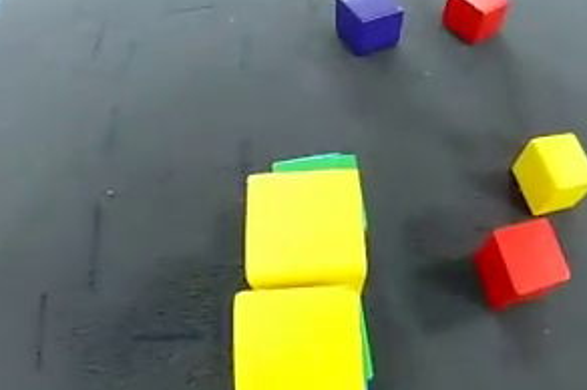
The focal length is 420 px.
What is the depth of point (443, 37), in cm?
25.6
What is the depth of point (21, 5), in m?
0.288
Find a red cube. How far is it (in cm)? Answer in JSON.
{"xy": [521, 262], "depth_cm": 17.2}
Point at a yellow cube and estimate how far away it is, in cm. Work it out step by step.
Position in the image: (298, 338)
Edges: (234, 356), (361, 348)
Span in pixels = sqrt((361 - 234)^2 + (356 - 348)^2) = 127 px
Physical span: about 3.3 cm
Distance from the camera = focal length * physical span / span in pixels = 420 * 3.3 / 127 = 10.9 cm
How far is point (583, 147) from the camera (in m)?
0.229
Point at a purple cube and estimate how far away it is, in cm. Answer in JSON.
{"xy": [368, 15], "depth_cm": 22.1}
